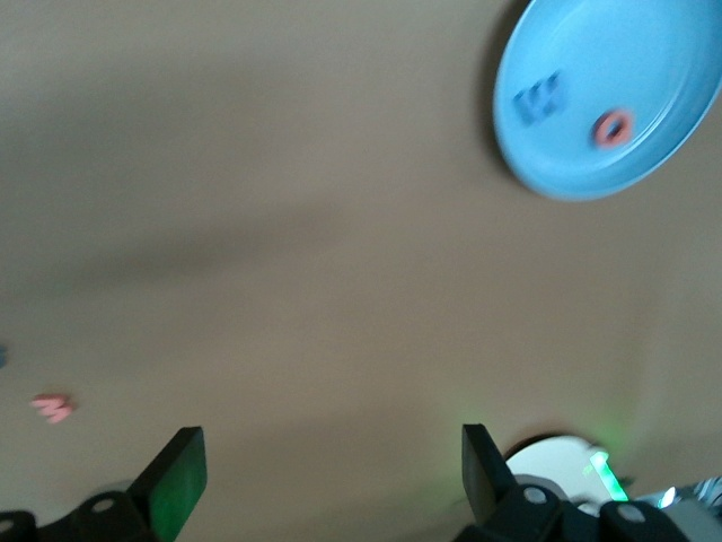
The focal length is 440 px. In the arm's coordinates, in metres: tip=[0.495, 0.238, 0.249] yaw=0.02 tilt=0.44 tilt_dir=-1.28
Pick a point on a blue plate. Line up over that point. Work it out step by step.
Blue plate: pixel (607, 84)
Where the gripper would land: (310, 193)
Offset right in the picture ≈ 0.255 m
Offset up in the picture ≈ 0.083 m
Picture right, in the arm's axes = (cos(yaw), sin(yaw)) = (cos(0.02), sin(0.02)) = (1.000, 0.020)
Picture up, in the arm's axes = (-sin(yaw), cos(yaw)) = (-0.020, 1.000)
Move = offset right × picture right + offset up × picture up = 0.255 × (1.000, 0.020) + 0.083 × (-0.020, 1.000) = (0.253, 0.088) m
Goal = tip + move = (0.495, 0.238) + (0.253, 0.088) = (0.748, 0.326) m
Distance to move = √(0.253² + 0.088²) = 0.268 m
Lined up already (within 0.02 m)? 0.268 ≥ 0.02, so no
